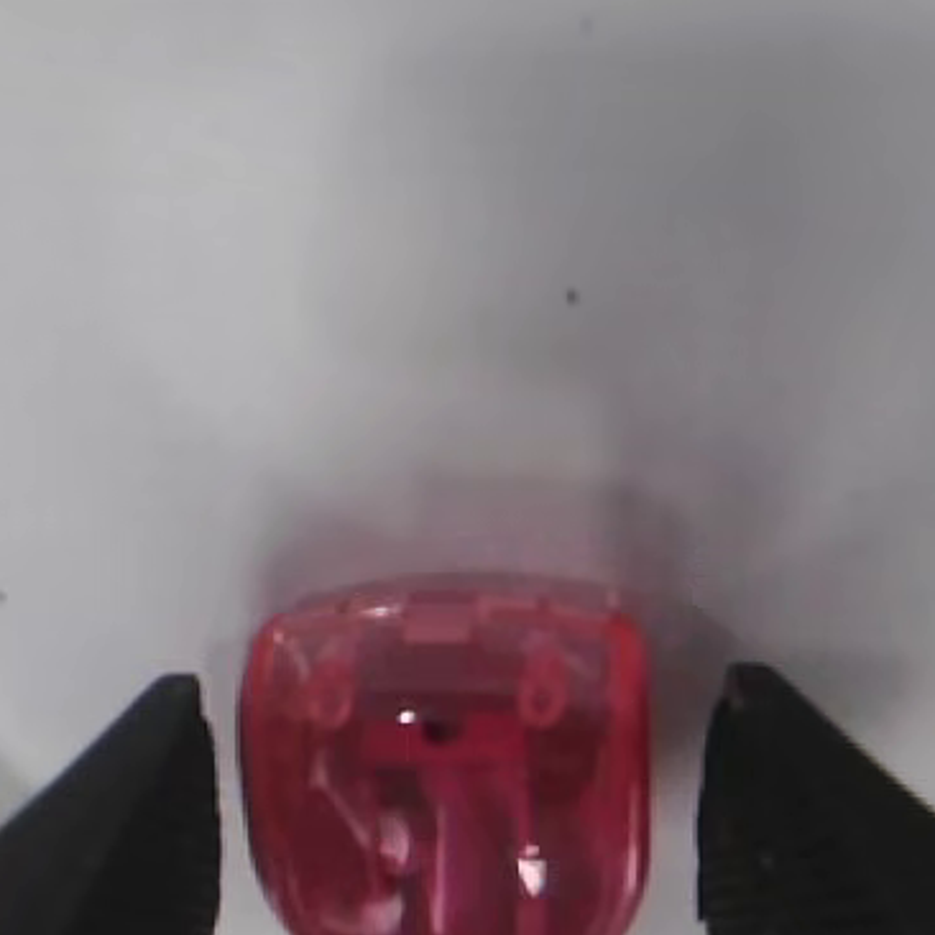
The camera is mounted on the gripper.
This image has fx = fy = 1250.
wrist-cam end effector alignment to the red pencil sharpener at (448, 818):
left by 0 millimetres; down by 3 millimetres
